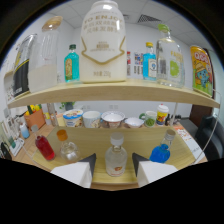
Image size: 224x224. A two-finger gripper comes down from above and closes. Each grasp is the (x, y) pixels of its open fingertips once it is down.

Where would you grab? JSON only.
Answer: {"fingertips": [[99, 146], [133, 157]]}

